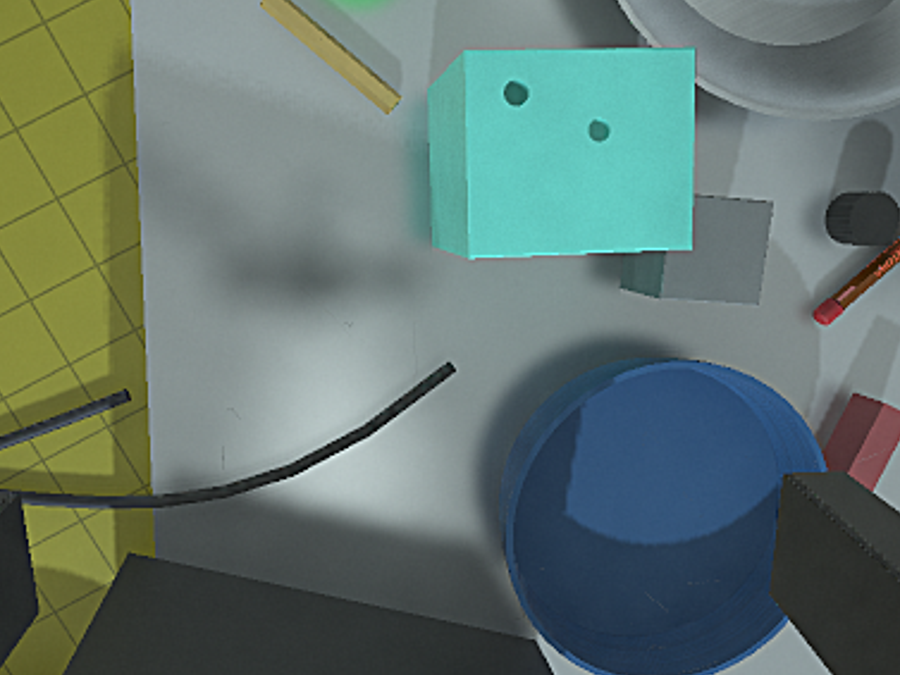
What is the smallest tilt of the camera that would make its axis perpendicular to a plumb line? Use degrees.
76°
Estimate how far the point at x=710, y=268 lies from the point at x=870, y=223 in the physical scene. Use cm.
8.7 cm
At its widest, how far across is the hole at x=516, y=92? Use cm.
0.8 cm
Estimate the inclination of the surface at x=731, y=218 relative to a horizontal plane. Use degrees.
0°
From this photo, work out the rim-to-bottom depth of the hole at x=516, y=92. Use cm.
0.7 cm
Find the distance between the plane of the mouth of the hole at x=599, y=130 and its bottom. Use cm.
0.5 cm
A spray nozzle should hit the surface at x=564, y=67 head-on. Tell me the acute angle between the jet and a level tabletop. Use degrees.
90°
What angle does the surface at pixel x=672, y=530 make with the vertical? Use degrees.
90°
